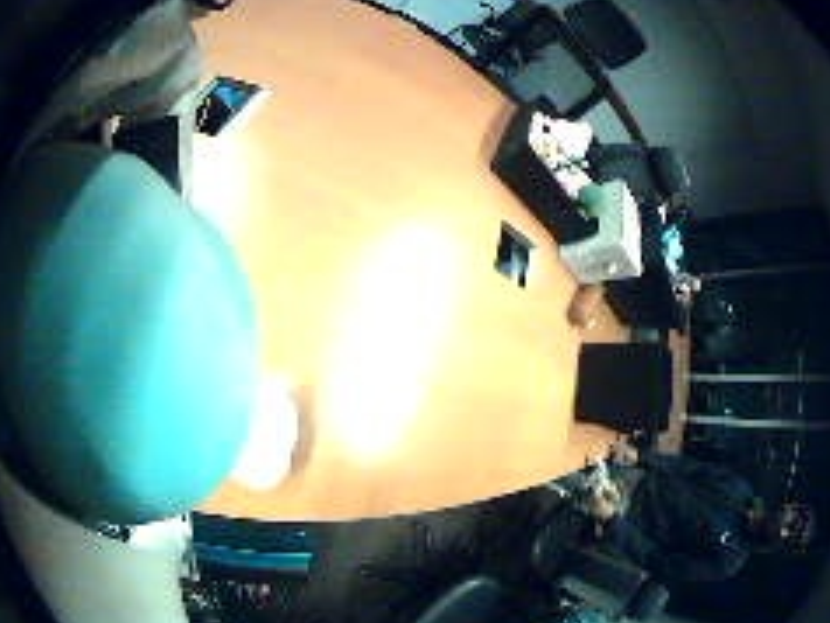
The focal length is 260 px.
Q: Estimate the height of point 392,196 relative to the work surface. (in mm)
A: 0 mm
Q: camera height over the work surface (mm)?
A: 443 mm
